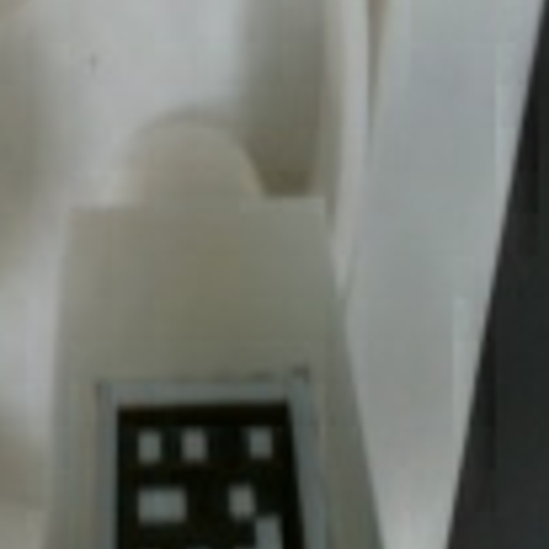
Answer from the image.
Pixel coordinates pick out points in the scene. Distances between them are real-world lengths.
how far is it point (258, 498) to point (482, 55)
53 millimetres
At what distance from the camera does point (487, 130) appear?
120 millimetres
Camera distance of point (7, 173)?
135 millimetres
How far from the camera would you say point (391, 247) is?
123 millimetres
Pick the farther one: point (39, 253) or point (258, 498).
Point (39, 253)
